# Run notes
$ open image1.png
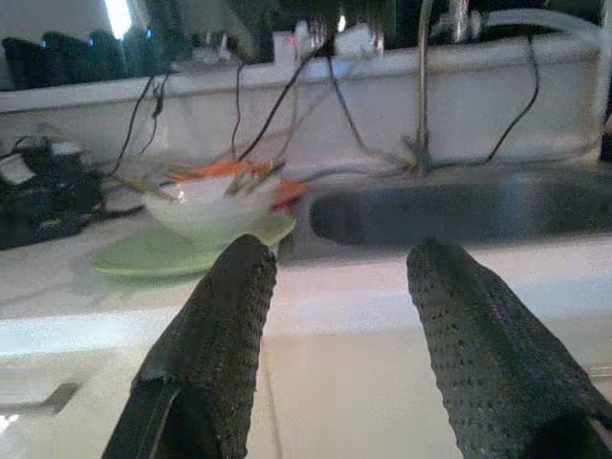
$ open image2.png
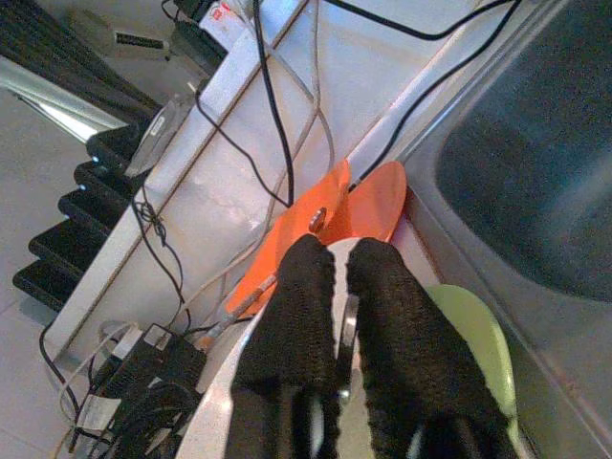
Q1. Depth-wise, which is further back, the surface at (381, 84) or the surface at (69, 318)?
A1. The surface at (69, 318).

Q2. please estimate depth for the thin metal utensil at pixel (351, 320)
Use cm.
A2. 7.5 centimeters.

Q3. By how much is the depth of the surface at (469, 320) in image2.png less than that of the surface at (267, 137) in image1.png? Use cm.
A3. 61.8 centimeters.

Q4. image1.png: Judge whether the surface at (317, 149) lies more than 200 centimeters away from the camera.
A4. No.

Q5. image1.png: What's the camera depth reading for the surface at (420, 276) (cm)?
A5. 9.6 centimeters.

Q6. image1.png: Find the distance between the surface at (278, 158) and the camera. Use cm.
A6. 80.5 centimeters.

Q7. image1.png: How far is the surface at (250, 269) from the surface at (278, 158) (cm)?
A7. 73.9 centimeters.

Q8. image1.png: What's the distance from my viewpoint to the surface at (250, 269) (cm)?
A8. 8.5 centimeters.

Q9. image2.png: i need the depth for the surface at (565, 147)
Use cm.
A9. 39.7 centimeters.

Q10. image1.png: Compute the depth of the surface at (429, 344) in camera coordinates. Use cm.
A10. 9.3 centimeters.

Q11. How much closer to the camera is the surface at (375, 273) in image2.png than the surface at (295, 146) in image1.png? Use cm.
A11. 72.2 centimeters.

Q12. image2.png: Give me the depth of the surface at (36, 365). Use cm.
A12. 66.1 centimeters.

